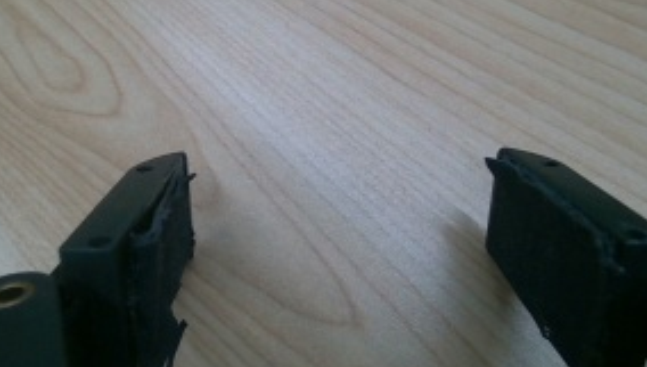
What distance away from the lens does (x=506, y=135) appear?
0.12 m

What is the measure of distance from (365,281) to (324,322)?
1.2 centimetres

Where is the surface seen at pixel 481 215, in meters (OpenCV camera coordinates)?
(0.036, 0.007, 0.114)

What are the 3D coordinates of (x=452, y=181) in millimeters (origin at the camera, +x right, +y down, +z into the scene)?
(30, -1, 118)

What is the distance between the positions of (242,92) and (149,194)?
57 millimetres

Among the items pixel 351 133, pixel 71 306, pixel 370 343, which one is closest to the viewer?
pixel 71 306

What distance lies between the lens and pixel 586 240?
0.07 m

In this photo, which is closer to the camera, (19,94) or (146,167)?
(146,167)

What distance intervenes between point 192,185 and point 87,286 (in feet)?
0.17

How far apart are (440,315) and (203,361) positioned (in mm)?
48

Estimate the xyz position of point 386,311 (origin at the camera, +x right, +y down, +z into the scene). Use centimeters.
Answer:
(1.3, 2.6, 10.4)

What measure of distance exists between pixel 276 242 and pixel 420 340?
0.116ft

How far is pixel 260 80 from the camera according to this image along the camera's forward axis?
128mm

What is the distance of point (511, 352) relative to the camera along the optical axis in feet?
0.34

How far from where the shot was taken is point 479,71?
13.2 cm

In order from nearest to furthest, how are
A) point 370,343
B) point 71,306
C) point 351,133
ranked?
point 71,306 < point 370,343 < point 351,133

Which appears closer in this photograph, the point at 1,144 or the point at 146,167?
the point at 146,167

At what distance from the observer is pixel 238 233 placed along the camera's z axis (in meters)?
0.11

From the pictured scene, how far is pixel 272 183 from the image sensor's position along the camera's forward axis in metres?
0.12

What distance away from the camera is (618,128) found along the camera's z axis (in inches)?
4.95

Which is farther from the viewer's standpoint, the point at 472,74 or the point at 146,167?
the point at 472,74

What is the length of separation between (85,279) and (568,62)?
12.9 cm

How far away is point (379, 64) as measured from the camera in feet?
0.43
